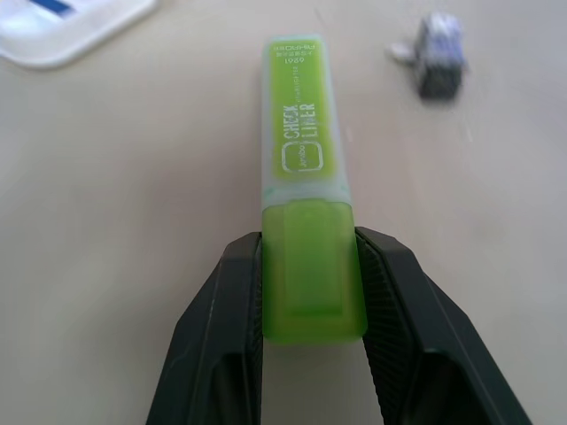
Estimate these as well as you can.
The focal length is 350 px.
Q1. What's the depth to the surface at (x=387, y=255)? A rough figure will do. Write numbers in words.
A1. seven centimetres

Q2. The highlighter at (x=303, y=177) — depth? A rough figure will do. Write numbers in words.
A2. nine centimetres

Q3. Distance from camera: which is greater, the surface at (x=400, y=262) or the surface at (x=15, y=65)?
A3. the surface at (x=15, y=65)

Q4. Check: the surface at (x=381, y=288) nearer than 9.3 centimetres to camera?
A4. yes

Q5. I'd like the distance from the camera to the surface at (x=398, y=310). A rough figure will do. Write numbers in words.
A5. six centimetres

Q6. Judge whether the surface at (x=386, y=241) lies more than 10 centimetres away from the camera.
A6. no

Q7. How far apart are the surface at (x=398, y=310) and the highlighter at (x=303, y=177) in real space, point to point? A rough figure will do. Write numbers in words.
A7. four centimetres

